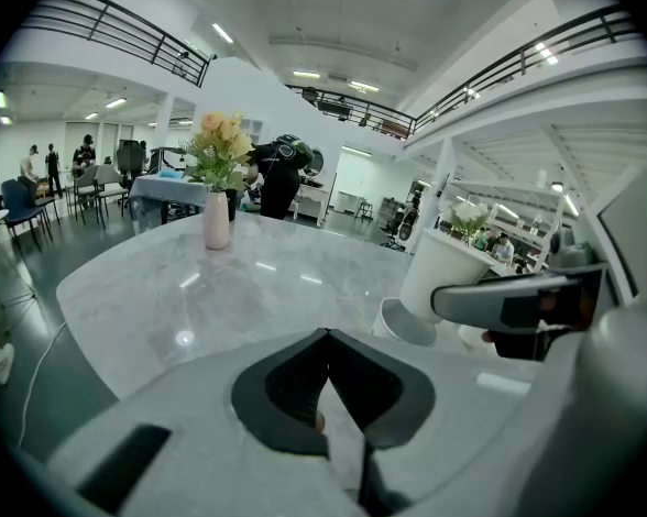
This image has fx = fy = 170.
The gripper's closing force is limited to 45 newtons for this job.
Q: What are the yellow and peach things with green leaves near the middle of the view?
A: A bunch of flowers
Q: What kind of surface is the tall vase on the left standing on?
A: A shiny, marbled white tabletop
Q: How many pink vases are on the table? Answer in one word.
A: One
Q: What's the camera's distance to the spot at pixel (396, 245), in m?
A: 3.08 m.
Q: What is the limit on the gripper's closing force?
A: The gripper's closing force is limited to 45 newtons.
